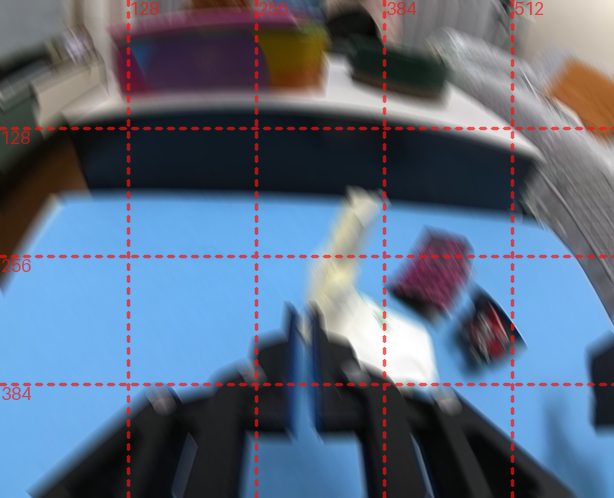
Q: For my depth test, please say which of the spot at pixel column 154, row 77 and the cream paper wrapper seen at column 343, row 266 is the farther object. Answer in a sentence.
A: Of the pair the spot at pixel column 154, row 77 and the cream paper wrapper seen at column 343, row 266, the one farther out is the spot at pixel column 154, row 77.
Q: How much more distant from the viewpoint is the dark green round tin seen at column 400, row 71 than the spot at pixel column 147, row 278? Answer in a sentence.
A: The depth offset of the dark green round tin seen at column 400, row 71 relative to the spot at pixel column 147, row 278 is 81 mm.
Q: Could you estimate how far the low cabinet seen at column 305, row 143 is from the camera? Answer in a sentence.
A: Relative to the camera, the low cabinet seen at column 305, row 143 sits at a depth of 273 mm.
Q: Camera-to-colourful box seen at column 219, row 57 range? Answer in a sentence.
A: From the viewpoint of this photo, the colourful box seen at column 219, row 57 is 236 mm away.
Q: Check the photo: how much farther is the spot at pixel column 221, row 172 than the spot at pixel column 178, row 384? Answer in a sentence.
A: Subtracting the depth of the spot at pixel column 178, row 384 from that of the spot at pixel column 221, row 172 gives 132 mm.
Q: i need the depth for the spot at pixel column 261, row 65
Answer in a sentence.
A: Relative to the camera, the spot at pixel column 261, row 65 sits at a depth of 245 mm.
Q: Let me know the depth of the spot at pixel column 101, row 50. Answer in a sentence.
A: The camera's distance to the spot at pixel column 101, row 50 comes out to 1045 mm.
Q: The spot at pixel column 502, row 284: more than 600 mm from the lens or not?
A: no
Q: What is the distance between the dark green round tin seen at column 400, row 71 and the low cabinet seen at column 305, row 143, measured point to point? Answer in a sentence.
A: The real-world distance between the dark green round tin seen at column 400, row 71 and the low cabinet seen at column 305, row 143 is approximately 161 mm.
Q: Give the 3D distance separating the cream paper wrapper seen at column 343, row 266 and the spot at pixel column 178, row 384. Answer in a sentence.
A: The 3D distance between the cream paper wrapper seen at column 343, row 266 and the spot at pixel column 178, row 384 comes to 129 mm.
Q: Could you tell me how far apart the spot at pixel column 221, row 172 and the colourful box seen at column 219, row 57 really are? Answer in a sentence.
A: The actual distance between the spot at pixel column 221, row 172 and the colourful box seen at column 219, row 57 is close to 123 mm.
